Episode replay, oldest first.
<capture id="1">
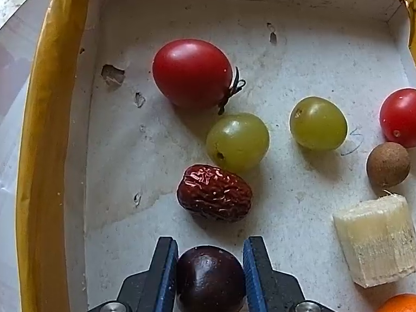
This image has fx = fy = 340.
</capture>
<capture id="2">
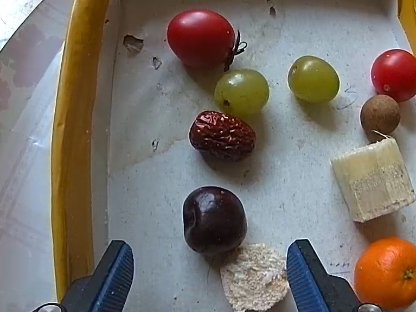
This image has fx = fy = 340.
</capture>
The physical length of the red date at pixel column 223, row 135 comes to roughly 30 mm.
